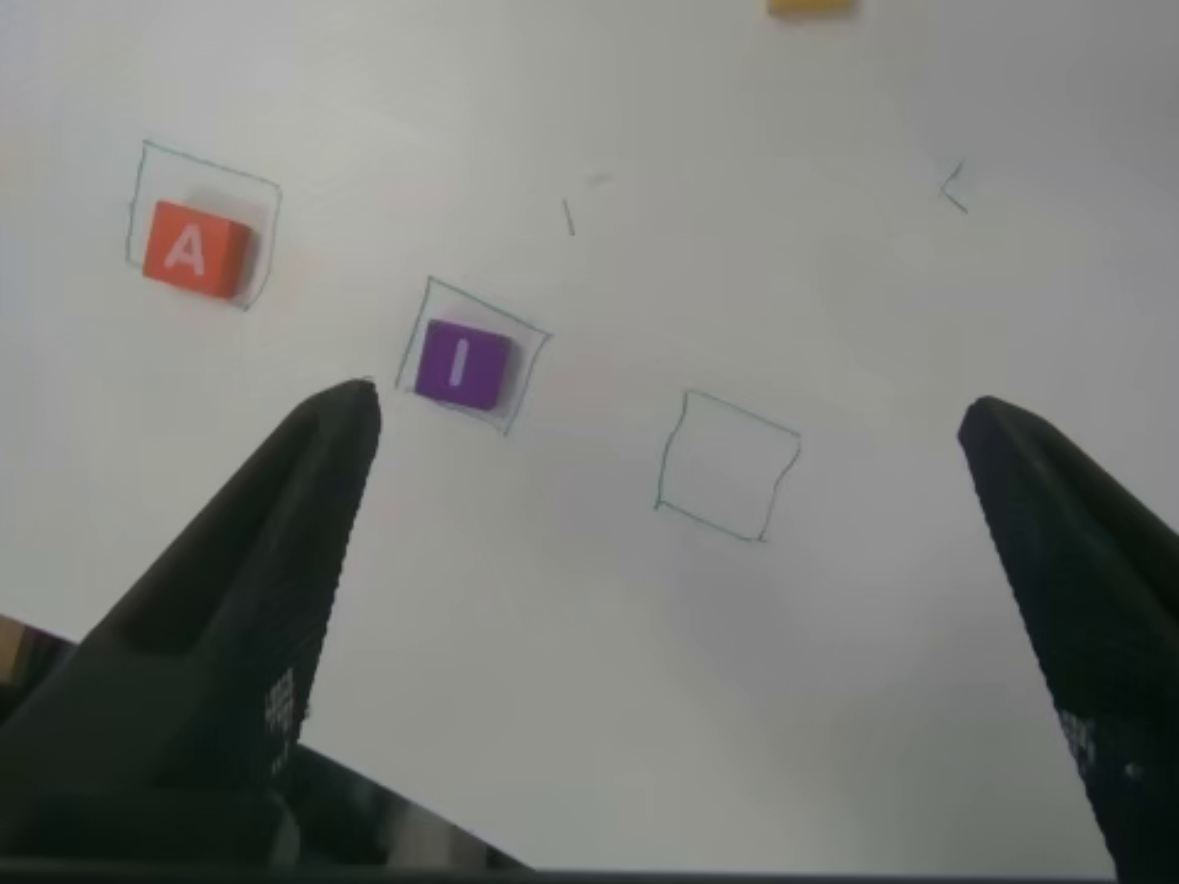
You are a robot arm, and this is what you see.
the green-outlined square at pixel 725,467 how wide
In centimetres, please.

About 4.9 cm.

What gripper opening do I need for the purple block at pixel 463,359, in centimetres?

roughly 3.3 cm

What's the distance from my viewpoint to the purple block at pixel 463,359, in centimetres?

Somewhere near 30.5 cm.

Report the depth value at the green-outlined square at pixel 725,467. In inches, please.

Estimated at 12.7 in.

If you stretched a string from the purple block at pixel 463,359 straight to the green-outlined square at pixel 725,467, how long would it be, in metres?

I get 0.112 m.

